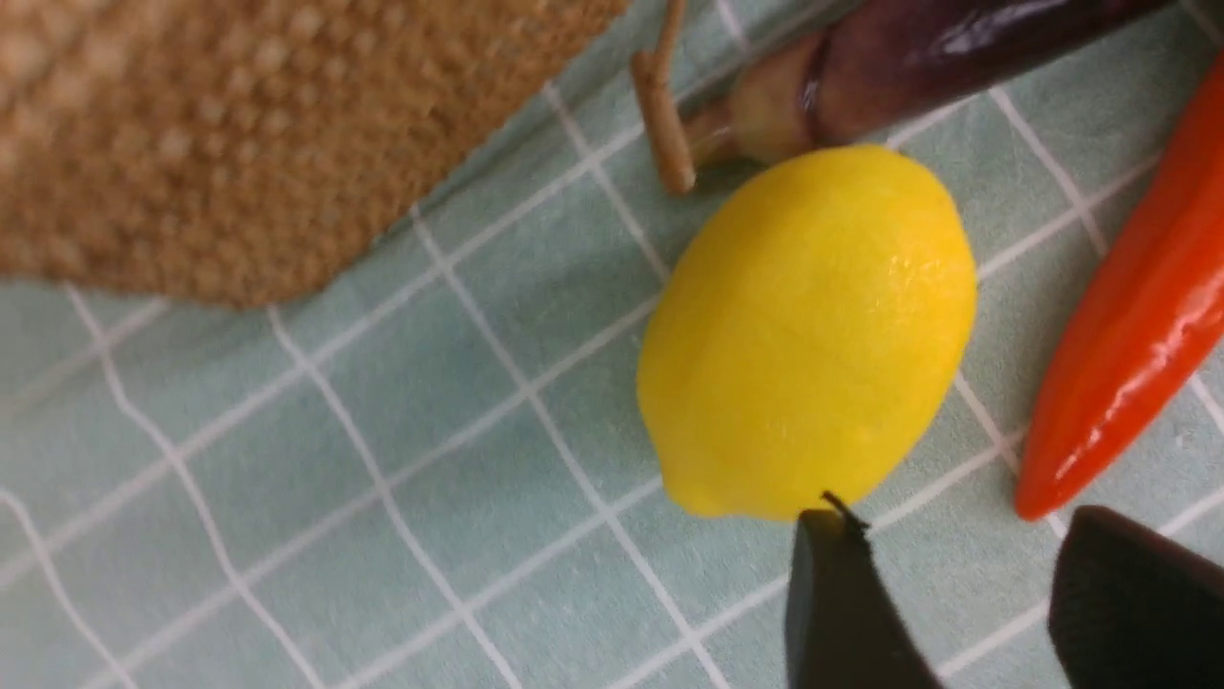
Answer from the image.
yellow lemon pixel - (807, 334)
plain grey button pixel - Plain grey button not found.
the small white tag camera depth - Not in frame.
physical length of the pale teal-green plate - Not in this picture.
